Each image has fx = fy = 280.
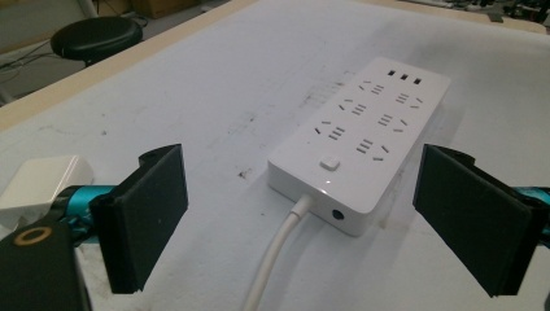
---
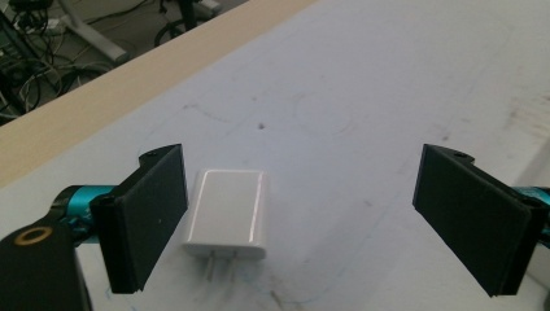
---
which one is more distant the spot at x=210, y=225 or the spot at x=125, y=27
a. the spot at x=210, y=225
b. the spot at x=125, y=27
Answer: b. the spot at x=125, y=27
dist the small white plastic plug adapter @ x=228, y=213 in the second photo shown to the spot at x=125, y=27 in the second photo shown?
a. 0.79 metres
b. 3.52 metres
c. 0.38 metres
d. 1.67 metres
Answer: d. 1.67 metres
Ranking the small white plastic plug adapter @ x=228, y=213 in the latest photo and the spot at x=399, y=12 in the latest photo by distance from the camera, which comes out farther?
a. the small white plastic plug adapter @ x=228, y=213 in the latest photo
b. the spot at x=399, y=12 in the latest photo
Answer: b. the spot at x=399, y=12 in the latest photo
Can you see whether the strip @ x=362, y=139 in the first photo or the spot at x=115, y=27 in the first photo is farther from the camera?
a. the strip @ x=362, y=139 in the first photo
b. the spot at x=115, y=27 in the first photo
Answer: b. the spot at x=115, y=27 in the first photo
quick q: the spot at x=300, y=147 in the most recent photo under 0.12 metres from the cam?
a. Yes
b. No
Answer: b. No
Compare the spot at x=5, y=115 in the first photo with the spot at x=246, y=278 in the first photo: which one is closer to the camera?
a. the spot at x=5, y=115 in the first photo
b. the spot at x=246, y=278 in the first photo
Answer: b. the spot at x=246, y=278 in the first photo
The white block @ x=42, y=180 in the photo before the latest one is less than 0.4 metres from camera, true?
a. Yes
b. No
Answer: a. Yes
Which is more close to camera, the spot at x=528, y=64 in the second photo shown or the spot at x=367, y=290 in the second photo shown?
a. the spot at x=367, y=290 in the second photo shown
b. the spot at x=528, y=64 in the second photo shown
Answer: a. the spot at x=367, y=290 in the second photo shown
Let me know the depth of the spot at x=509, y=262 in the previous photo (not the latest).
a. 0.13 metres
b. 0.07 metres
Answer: b. 0.07 metres
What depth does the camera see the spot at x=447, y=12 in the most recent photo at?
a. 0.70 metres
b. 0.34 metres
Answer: b. 0.34 metres
